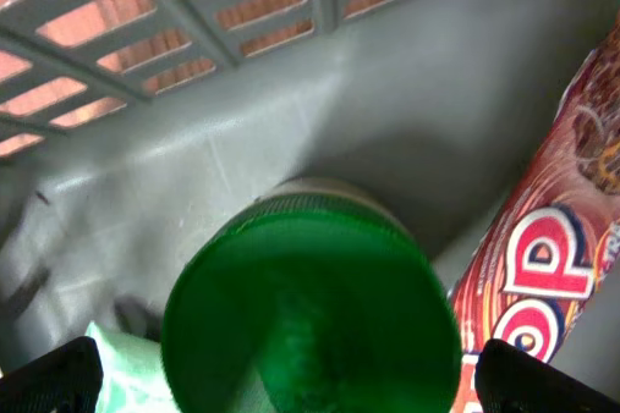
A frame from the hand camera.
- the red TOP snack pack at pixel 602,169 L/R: right
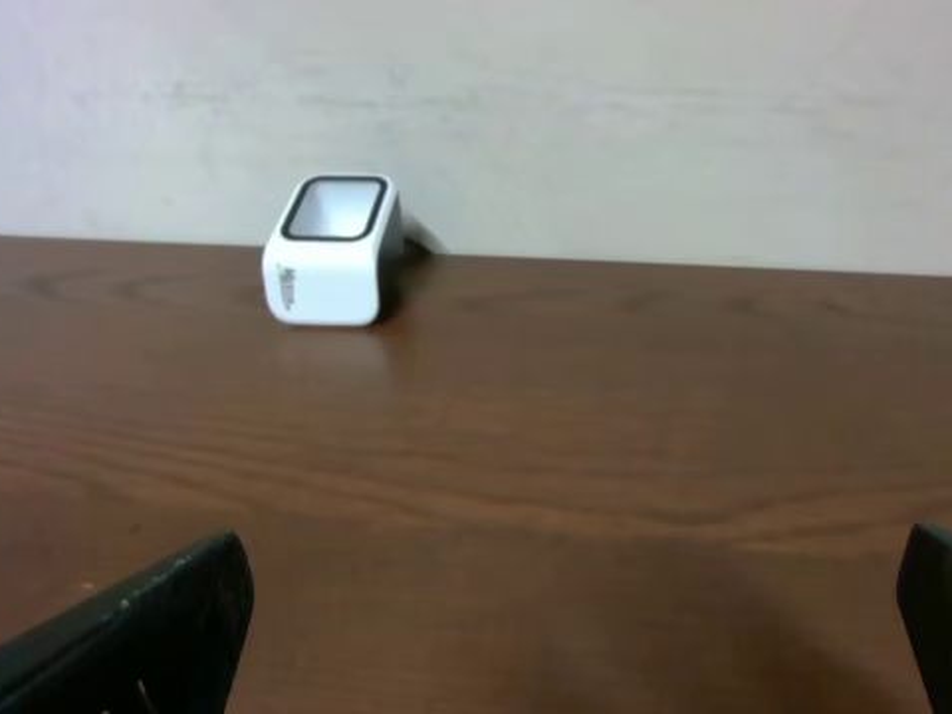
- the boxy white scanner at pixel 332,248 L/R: left
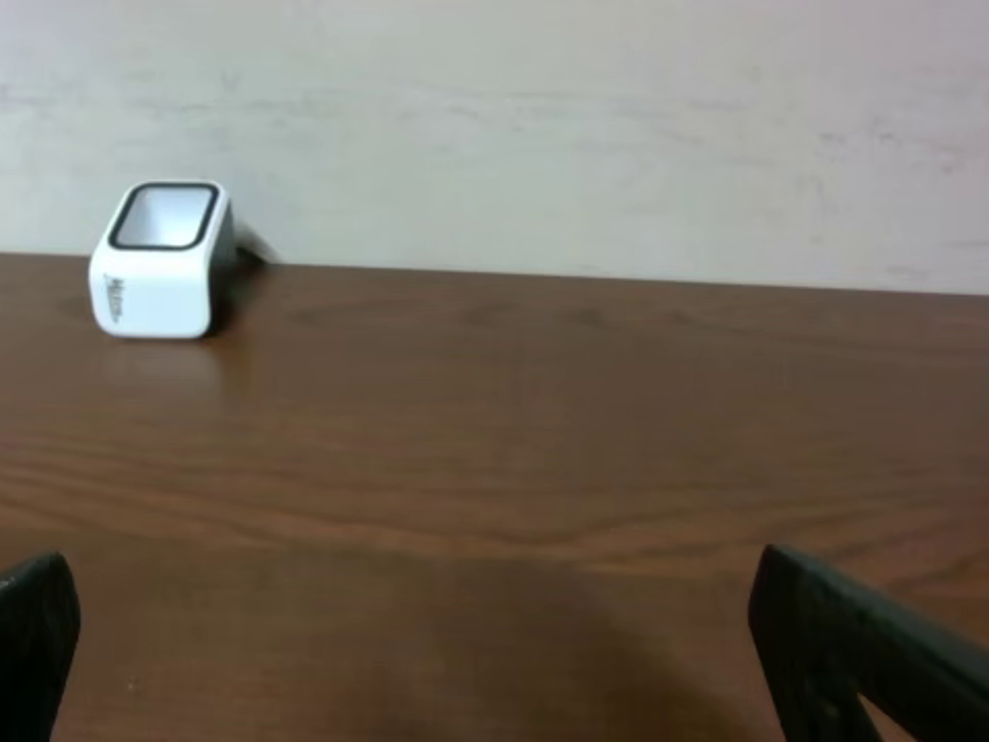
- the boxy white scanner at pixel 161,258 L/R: left
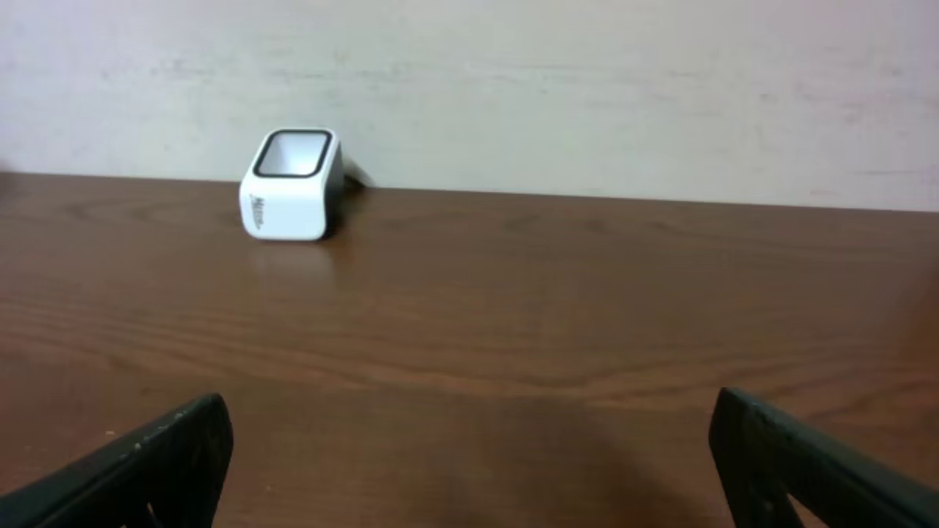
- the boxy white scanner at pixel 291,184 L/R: left
